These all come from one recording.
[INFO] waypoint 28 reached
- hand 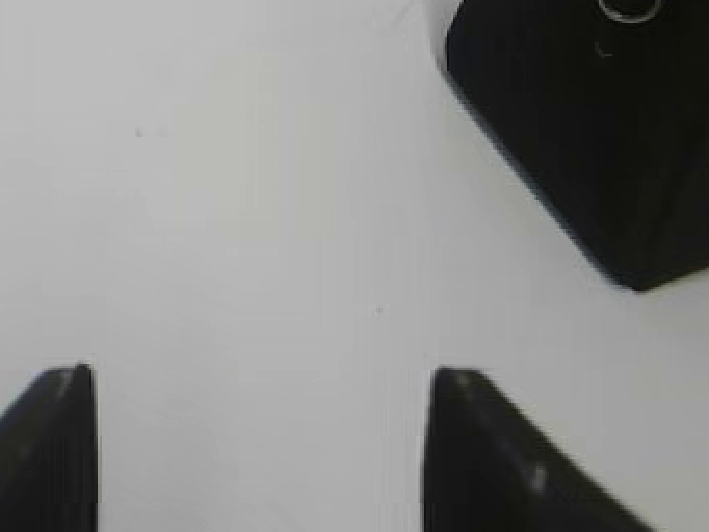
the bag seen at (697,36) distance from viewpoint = 363 mm
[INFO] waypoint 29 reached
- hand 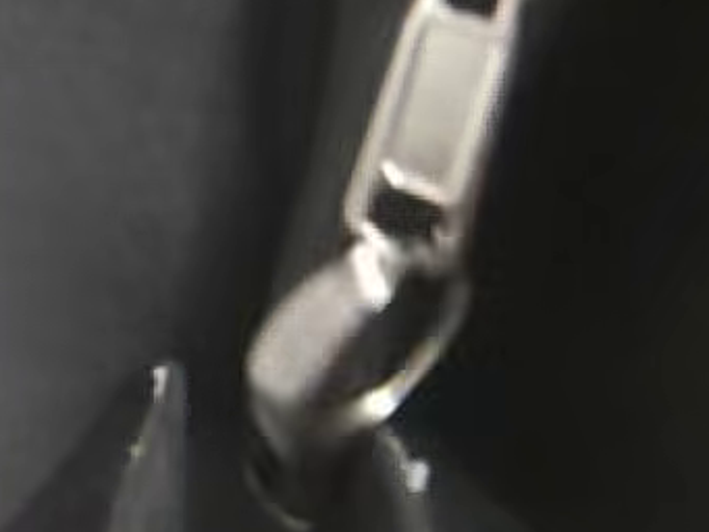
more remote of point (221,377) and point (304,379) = Point (221,377)
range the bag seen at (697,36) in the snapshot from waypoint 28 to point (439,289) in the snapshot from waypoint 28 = 141 mm
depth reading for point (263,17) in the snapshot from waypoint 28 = 528 mm
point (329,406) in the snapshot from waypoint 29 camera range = 107 mm
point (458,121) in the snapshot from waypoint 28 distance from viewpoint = 498 mm
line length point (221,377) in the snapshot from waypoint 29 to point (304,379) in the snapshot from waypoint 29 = 28 mm
